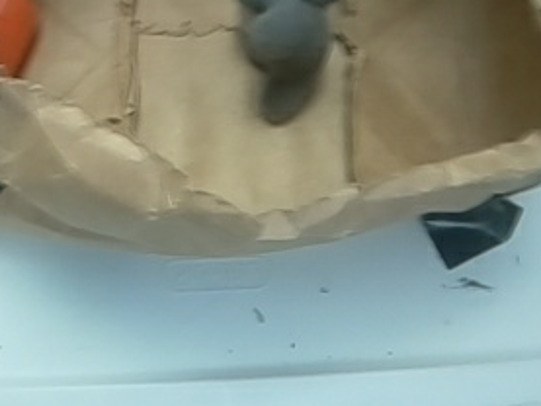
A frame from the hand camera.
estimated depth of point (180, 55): 31.6 centimetres
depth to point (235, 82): 32.0 centimetres
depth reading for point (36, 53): 30.0 centimetres
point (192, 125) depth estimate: 31.1 centimetres
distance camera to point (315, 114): 32.5 centimetres
